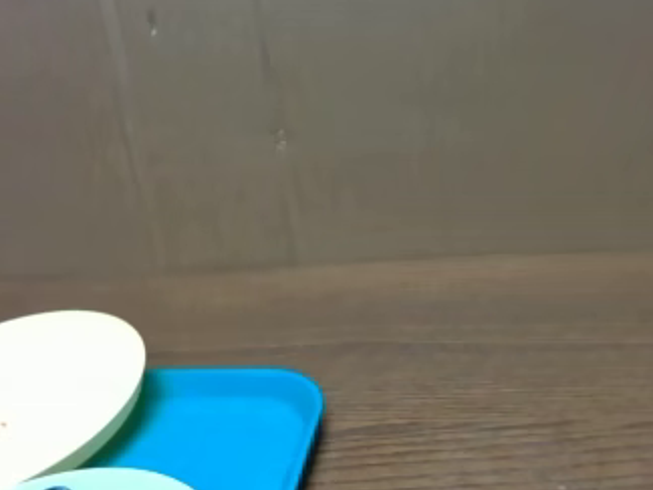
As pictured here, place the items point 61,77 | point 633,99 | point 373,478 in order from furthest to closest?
point 61,77 → point 633,99 → point 373,478

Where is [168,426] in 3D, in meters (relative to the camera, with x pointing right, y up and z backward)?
(-0.102, -0.119, -0.432)

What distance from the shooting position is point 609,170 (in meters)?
0.587

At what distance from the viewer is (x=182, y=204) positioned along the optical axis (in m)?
0.675

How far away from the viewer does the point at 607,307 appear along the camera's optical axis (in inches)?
19.99

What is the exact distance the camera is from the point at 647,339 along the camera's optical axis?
45.5 centimetres

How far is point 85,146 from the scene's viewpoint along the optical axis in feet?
2.197

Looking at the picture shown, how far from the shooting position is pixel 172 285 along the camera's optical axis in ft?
2.166

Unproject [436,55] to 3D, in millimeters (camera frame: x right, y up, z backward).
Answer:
(98, 166, -579)

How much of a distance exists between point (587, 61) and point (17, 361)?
0.519 m

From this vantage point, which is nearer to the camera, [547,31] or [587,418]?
[587,418]

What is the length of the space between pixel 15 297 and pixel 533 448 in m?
0.530

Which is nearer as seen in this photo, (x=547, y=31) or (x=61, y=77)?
(x=547, y=31)

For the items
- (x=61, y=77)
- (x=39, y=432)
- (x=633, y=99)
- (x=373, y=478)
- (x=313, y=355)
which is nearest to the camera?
(x=373, y=478)

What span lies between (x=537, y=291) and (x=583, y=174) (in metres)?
0.128

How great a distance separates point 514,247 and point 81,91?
17.27 inches

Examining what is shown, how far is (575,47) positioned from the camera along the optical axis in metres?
0.555

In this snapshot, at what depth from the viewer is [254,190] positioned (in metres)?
0.655

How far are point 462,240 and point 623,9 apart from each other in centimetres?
24.7

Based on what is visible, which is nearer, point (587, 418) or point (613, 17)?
point (587, 418)

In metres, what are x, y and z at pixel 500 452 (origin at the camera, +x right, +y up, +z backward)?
(0.102, -0.121, -0.366)

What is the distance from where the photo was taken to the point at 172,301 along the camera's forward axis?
2.046ft

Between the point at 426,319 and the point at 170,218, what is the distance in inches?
11.68
